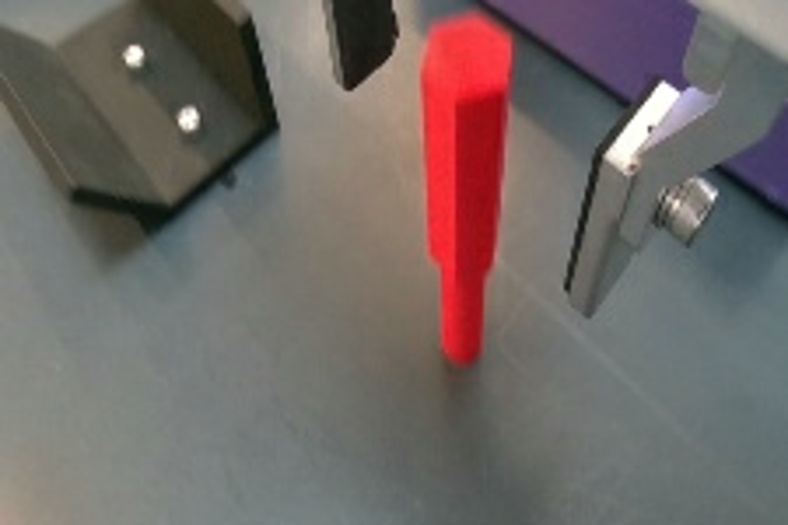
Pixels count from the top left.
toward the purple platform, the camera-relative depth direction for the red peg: farther
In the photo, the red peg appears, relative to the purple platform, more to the left.
